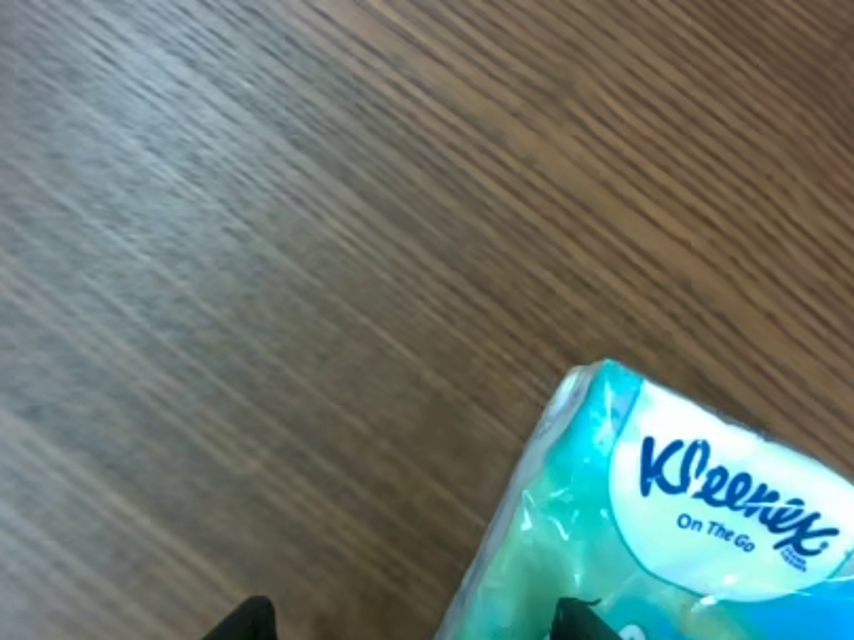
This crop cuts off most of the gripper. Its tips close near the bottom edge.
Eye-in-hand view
Question: The teal packet near (x=671, y=520) sideways from the fingers: how far? (in centimetres) Round it. Count right as positive.
Answer: 3

Question: On the wrist camera, does the arm need to shift up or down to be pointed dead at the teal packet near (x=671, y=520)?
Answer: up

